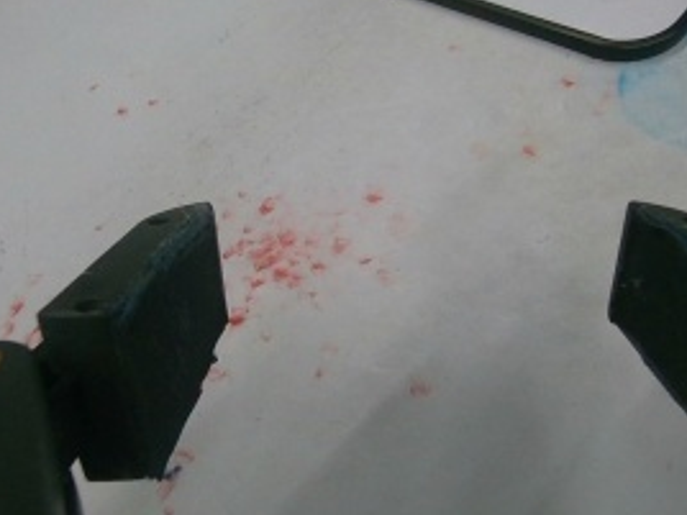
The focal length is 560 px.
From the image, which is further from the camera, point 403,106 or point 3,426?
point 403,106

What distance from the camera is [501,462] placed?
112mm

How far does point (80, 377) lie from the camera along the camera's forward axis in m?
0.08

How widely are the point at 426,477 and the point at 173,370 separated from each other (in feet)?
0.19

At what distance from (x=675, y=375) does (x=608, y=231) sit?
5.6 cm

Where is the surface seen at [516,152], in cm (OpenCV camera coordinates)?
(4.9, -2.9, 15.4)

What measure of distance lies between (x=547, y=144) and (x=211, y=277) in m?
0.10

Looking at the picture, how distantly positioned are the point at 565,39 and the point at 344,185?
8.3cm

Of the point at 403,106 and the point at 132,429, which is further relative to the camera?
the point at 403,106

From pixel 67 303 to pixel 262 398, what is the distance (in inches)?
2.60

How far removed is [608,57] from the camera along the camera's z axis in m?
0.16

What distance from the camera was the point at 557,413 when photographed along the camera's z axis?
114 millimetres

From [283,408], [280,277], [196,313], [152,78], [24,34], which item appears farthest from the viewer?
[24,34]

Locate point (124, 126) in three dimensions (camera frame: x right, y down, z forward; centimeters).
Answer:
(-7.7, -4.6, 20.6)

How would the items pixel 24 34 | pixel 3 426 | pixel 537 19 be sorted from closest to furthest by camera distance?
pixel 3 426
pixel 537 19
pixel 24 34

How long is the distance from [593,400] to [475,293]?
0.04m

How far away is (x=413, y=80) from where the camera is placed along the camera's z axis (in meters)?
0.18

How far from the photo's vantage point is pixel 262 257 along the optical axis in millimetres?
158

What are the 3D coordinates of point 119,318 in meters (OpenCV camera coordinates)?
(-0.029, 0.008, 0.075)

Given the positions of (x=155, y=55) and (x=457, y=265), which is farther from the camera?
(x=155, y=55)

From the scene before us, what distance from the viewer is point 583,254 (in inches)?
5.19

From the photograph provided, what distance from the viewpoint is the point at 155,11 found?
0.800 ft

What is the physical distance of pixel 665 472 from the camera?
102mm
